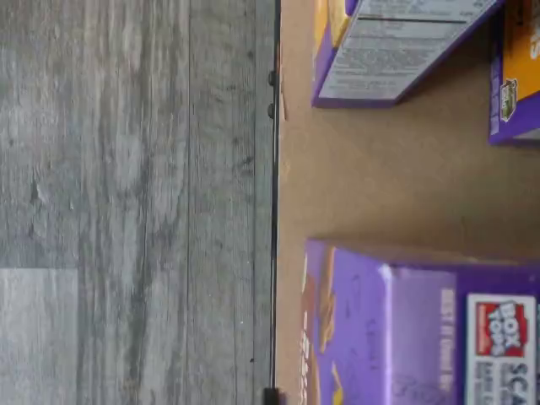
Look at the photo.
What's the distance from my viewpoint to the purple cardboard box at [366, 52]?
The camera is 203 millimetres from the purple cardboard box at [366, 52].
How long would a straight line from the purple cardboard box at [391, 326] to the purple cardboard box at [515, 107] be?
Approximately 211 millimetres.
